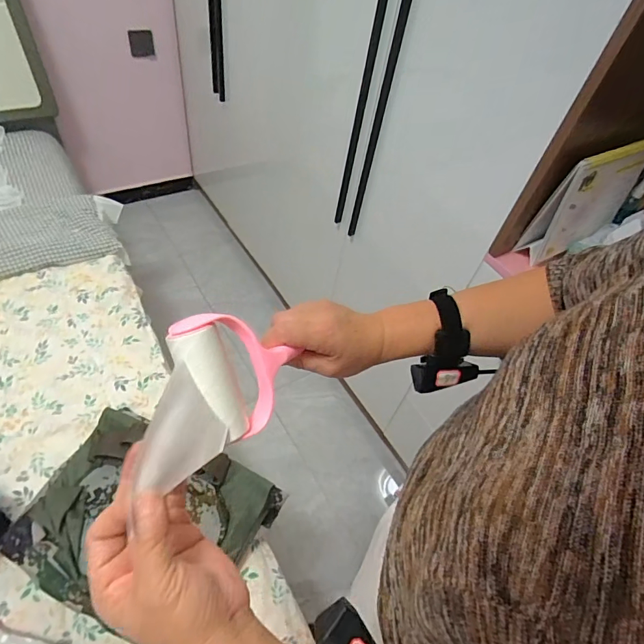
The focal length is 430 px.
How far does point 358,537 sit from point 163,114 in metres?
1.891

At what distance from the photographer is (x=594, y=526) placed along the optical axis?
0.181 meters

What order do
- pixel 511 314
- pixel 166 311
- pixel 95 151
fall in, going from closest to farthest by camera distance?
1. pixel 511 314
2. pixel 166 311
3. pixel 95 151

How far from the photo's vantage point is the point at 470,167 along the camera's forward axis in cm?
138.4

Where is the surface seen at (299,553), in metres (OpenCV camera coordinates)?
(-0.063, 0.671, 1.245)

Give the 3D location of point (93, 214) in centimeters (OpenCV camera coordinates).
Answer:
(-63.5, -29.9, 120.2)

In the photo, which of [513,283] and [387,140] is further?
[387,140]

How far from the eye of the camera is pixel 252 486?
2.619ft

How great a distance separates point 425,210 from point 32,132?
4.559 ft

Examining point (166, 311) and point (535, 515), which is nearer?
point (535, 515)

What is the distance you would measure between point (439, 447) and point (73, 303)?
0.997 m

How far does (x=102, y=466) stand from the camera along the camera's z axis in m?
0.793

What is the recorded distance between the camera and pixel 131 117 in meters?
1.899

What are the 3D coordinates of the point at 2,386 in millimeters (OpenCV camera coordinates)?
(-660, 134, 908)

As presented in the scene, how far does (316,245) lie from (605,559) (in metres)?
1.794

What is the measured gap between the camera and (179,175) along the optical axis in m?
2.132

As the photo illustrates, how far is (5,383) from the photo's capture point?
91.3 cm

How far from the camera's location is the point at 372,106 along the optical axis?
0.979 meters

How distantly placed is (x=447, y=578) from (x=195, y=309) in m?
1.638

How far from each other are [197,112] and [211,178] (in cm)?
32.9

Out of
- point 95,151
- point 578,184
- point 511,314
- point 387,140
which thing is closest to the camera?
point 511,314

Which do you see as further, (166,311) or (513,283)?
(166,311)

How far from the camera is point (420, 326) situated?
0.428m
